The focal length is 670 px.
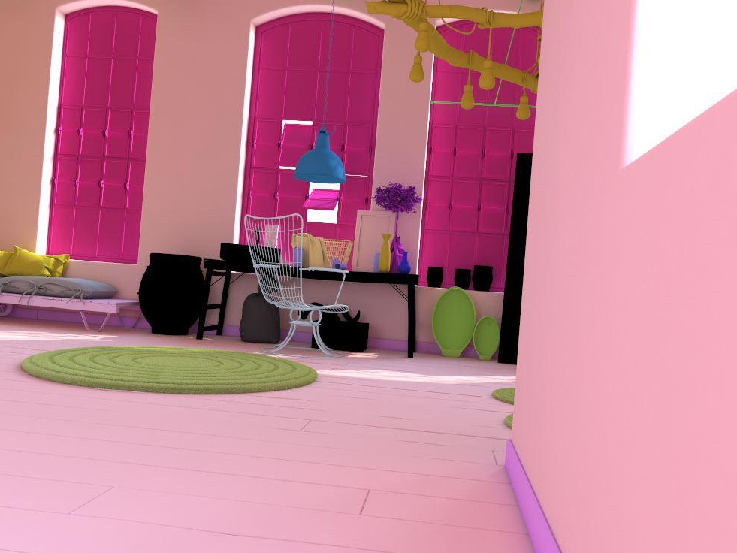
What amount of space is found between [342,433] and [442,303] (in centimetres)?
414

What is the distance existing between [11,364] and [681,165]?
4.35 meters

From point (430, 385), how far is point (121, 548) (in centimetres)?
327

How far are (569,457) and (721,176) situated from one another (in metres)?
0.88

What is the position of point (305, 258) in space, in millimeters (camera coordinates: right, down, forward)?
(-651, -190, 6885)

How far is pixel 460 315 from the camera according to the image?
705cm

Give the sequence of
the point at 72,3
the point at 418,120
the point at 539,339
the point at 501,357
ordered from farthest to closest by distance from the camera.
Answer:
1. the point at 72,3
2. the point at 418,120
3. the point at 501,357
4. the point at 539,339

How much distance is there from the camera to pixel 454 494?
2203 mm

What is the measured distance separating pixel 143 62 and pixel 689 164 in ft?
26.0

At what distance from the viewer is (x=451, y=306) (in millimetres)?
7059

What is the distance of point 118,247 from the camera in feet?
25.5

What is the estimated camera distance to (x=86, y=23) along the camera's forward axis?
310 inches

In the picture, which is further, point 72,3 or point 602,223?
point 72,3

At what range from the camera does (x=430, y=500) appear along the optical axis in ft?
6.99

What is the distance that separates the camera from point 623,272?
1.15m

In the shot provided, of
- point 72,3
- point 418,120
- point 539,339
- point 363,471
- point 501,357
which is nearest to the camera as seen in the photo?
point 539,339

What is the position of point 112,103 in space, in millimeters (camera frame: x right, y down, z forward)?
(-3001, -2029, 7827)

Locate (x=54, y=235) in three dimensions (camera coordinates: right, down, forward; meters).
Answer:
(-3.70, -0.48, 7.87)

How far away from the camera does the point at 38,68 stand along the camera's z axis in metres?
7.71

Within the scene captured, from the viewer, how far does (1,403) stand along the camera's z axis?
3.08 metres

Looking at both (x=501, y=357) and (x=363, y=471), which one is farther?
(x=501, y=357)

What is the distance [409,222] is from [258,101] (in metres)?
2.26

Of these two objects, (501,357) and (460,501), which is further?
(501,357)
